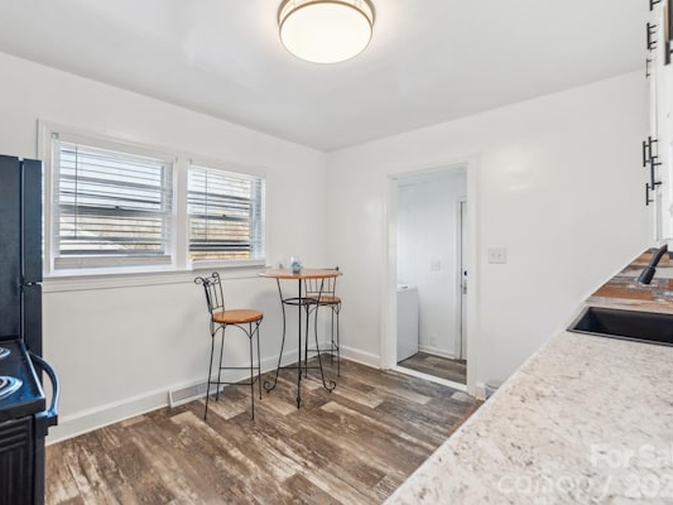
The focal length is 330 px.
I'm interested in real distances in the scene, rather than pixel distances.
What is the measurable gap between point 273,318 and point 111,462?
1.72m

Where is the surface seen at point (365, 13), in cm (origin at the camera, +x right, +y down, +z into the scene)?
(12, -108, 148)

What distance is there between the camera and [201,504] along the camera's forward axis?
158 cm

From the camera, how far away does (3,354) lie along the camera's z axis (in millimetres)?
1070

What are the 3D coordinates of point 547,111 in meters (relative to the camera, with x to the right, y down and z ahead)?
(1.55, -1.05, 2.54)

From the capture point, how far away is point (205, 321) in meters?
2.77

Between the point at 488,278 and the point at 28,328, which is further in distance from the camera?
the point at 488,278

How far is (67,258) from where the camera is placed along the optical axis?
2.07m

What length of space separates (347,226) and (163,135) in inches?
80.3

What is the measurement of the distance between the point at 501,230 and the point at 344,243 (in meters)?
1.63

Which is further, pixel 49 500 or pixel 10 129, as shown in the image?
pixel 10 129

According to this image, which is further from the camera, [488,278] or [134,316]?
[488,278]

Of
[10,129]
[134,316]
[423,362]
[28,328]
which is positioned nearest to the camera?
[28,328]

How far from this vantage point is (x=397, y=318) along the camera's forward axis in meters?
3.73

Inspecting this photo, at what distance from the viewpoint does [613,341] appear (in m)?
1.27

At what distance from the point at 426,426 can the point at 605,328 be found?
4.19ft

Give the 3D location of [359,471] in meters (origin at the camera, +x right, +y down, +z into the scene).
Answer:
(0.12, 1.23, 1.87)

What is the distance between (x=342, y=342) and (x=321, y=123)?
2.37 meters

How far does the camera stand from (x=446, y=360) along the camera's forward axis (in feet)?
13.4

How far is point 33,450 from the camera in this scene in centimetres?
79

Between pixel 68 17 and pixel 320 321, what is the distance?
10.6 ft

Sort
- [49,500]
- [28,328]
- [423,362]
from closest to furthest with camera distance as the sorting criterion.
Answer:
[28,328]
[49,500]
[423,362]

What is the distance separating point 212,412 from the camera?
2.45 meters
